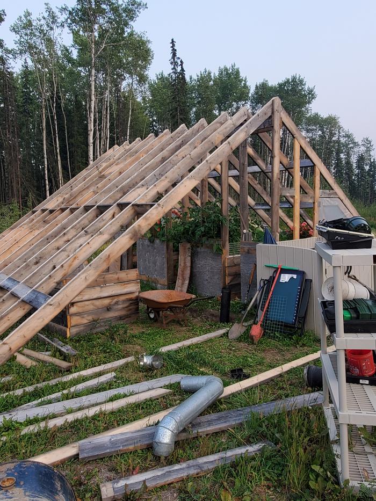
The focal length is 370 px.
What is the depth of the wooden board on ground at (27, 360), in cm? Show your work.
Edges: (14, 354), (35, 365)
True size ≈ 30.1 cm
Size in pixels = √((35 - 14)² + (365 - 354)²) = 24 px
Depth = focal length × true size / size in pixels = 370 × 30.1 / 24 = 464.0 cm
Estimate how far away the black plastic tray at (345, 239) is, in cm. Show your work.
Edges: (316, 228), (374, 237)
True size ≈ 39.2 cm
Size in pixels = √((374 - 316)² + (237 - 228)²) = 59 px
Depth = focal length × true size / size in pixels = 370 × 39.2 / 59 = 245.8 cm
